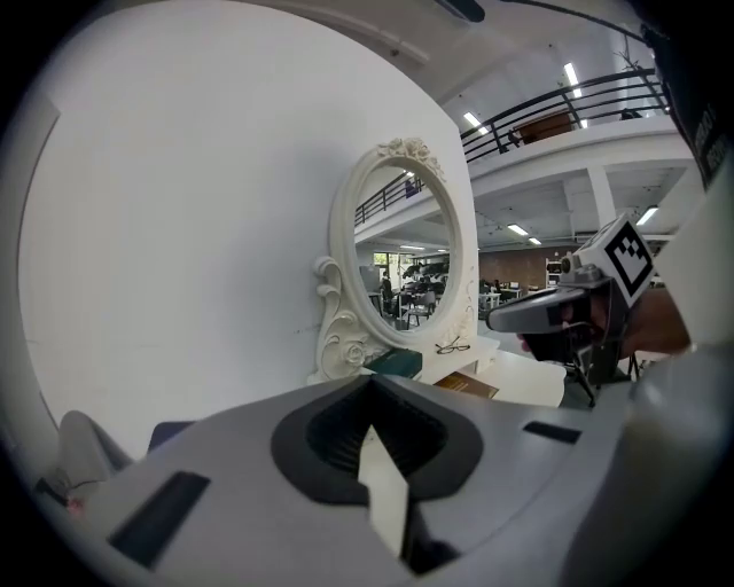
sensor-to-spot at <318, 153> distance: 38.1 cm.
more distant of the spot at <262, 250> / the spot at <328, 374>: The spot at <328, 374>.
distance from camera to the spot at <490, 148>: 209.9 cm.
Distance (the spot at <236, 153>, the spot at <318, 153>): 20.6 cm.
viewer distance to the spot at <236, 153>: 28.6 cm.
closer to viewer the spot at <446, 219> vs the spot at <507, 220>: The spot at <446, 219>.
